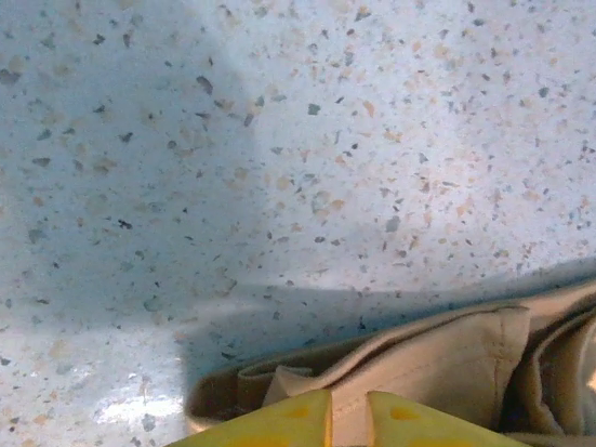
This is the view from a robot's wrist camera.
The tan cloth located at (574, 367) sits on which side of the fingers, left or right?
Right.
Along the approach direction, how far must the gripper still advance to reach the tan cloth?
~5.2 cm.
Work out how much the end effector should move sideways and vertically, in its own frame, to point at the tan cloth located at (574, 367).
8.2 cm to the right, then 3.1 cm down.
